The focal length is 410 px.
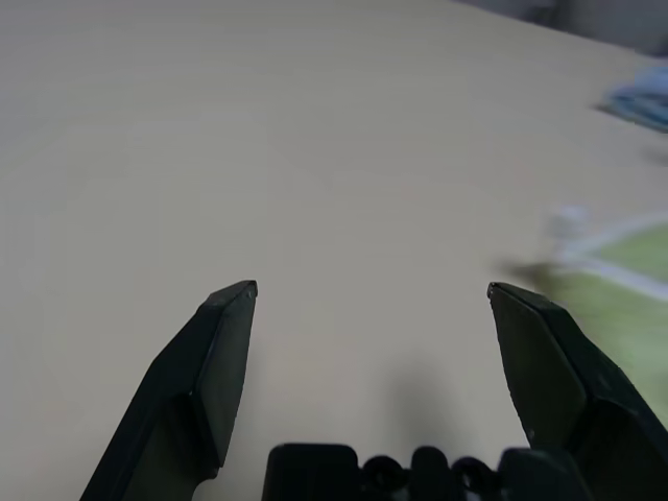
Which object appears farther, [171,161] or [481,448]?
[171,161]

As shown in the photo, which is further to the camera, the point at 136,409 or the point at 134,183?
the point at 134,183

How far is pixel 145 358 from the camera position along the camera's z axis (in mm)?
184

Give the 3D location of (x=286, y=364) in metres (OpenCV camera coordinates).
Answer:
(-0.021, 0.049, 0.183)

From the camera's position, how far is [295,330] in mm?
200

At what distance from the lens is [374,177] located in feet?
1.061

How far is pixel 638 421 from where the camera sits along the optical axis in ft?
0.224

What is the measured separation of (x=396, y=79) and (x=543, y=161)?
22.5 cm

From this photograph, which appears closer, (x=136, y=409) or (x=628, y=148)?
(x=136, y=409)

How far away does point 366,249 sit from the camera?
25.4cm

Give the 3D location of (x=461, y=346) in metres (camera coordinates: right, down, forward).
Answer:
(0.061, 0.044, 0.196)

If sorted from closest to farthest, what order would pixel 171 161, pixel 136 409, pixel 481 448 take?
1. pixel 136 409
2. pixel 481 448
3. pixel 171 161

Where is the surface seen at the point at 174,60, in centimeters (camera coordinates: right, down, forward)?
(-19.2, -23.4, 49.4)

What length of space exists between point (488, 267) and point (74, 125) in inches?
13.73

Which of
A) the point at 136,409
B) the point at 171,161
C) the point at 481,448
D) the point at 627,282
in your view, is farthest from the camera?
the point at 171,161

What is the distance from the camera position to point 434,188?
32.0 cm

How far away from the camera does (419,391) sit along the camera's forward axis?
0.176 metres

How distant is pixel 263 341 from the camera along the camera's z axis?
0.193 metres

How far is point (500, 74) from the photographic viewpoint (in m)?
0.581

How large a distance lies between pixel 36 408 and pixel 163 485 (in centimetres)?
12.8

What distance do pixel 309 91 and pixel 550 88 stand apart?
13.36 inches

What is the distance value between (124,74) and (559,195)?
0.449 meters

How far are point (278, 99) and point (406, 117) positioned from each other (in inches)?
5.31
